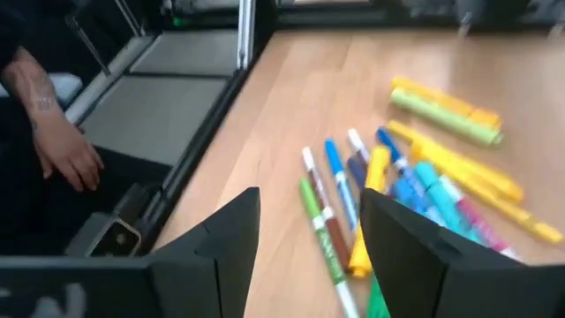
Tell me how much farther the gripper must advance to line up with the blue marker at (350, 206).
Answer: 14 cm
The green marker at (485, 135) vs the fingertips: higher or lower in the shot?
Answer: higher
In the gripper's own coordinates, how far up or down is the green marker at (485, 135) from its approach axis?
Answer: 2 cm down
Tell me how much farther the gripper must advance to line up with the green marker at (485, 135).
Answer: 18 cm
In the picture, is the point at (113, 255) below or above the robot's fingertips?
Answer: below
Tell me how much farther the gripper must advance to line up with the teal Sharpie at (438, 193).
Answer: 12 cm
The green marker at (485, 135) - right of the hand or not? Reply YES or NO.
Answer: YES
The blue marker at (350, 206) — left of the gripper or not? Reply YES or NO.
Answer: NO
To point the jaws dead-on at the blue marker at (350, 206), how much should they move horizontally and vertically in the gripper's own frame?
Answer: 5 cm right, then 8 cm down
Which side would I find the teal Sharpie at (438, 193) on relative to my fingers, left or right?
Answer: right
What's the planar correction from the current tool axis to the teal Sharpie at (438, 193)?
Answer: 12 cm right, then 6 cm down
